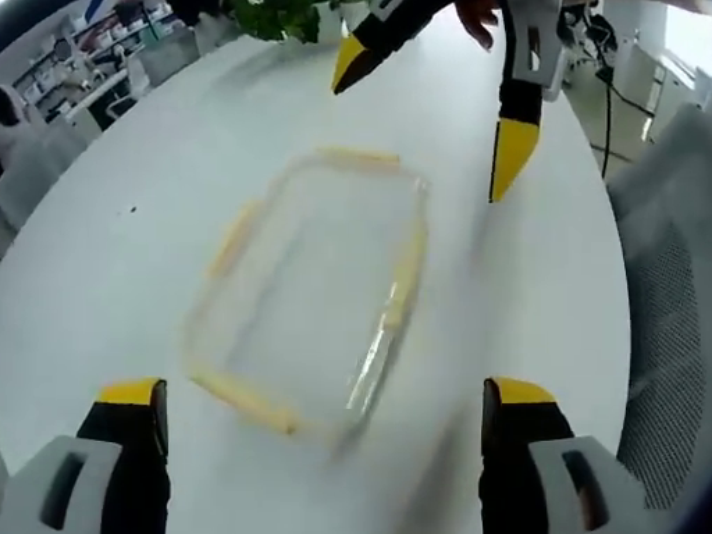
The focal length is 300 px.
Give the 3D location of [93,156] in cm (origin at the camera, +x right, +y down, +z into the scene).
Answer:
(-74.9, -30.2, 54.6)

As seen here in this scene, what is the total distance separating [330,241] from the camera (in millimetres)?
254

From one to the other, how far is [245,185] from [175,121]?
1.231 feet

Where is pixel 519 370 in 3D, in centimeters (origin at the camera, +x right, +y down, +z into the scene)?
(11.5, 7.4, 17.6)

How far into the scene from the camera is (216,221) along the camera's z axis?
290mm

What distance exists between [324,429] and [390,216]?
7.20 inches

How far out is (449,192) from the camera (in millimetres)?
266

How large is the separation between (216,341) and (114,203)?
1.206 feet

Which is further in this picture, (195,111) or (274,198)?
(195,111)

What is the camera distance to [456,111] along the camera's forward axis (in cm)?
34.1

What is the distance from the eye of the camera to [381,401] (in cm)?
18.2

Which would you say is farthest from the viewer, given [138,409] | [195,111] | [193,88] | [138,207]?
[193,88]

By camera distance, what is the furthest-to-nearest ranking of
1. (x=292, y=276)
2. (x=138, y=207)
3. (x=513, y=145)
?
1. (x=138, y=207)
2. (x=292, y=276)
3. (x=513, y=145)

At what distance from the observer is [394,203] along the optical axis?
0.878ft

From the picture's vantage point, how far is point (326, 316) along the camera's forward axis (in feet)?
0.718

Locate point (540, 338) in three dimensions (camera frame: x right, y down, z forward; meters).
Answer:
(0.137, 0.055, 0.184)

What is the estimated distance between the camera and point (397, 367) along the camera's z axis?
0.630 feet

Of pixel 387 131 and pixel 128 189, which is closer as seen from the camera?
pixel 387 131

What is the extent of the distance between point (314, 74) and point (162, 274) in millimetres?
447

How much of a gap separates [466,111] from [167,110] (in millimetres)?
684

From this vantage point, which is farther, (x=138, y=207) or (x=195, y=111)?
(x=195, y=111)

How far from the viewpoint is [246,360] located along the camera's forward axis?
0.207 metres

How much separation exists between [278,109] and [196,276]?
0.988 ft
